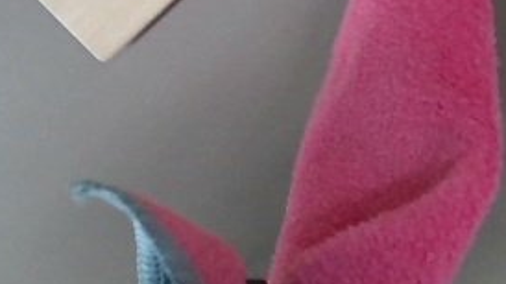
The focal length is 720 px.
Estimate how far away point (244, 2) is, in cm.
32.9
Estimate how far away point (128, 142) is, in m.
0.378
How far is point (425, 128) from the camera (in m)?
0.193
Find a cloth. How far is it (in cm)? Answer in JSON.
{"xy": [407, 115], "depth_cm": 19.6}
